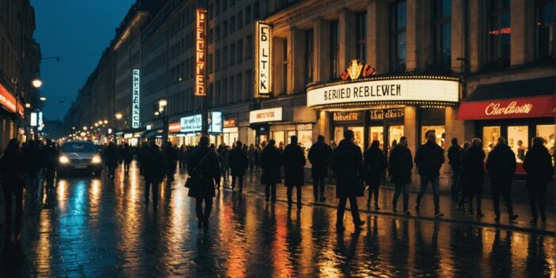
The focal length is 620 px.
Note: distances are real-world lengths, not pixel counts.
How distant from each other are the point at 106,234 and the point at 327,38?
22451 millimetres

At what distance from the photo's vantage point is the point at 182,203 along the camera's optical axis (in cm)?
1738

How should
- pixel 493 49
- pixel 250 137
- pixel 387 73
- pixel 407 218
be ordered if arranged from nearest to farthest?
pixel 407 218 < pixel 493 49 < pixel 387 73 < pixel 250 137

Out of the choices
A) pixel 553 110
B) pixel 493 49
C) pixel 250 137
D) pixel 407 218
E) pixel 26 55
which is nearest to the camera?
pixel 407 218

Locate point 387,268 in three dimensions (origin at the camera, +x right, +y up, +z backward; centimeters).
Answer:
(146, -174, -825)

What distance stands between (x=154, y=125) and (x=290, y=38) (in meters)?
44.1

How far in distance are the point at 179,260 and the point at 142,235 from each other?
264 cm

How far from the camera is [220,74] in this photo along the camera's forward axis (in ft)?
164

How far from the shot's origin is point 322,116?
31.2 metres

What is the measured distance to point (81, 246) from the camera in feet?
32.3

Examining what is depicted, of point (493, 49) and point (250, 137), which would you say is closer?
point (493, 49)

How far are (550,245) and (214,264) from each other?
19.5 ft

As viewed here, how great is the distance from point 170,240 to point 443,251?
179 inches

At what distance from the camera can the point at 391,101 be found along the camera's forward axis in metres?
23.0

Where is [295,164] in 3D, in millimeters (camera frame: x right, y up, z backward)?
(472, -682, -16281)

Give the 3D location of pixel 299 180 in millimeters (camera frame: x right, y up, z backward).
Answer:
(555, -1099, -16250)

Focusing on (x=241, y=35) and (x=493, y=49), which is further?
(x=241, y=35)

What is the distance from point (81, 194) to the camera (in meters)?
20.0

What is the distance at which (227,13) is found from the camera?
48.9m

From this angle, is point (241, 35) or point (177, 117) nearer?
point (241, 35)

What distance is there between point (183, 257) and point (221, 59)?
4187 centimetres

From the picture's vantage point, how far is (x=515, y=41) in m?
19.8

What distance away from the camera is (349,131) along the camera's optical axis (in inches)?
470
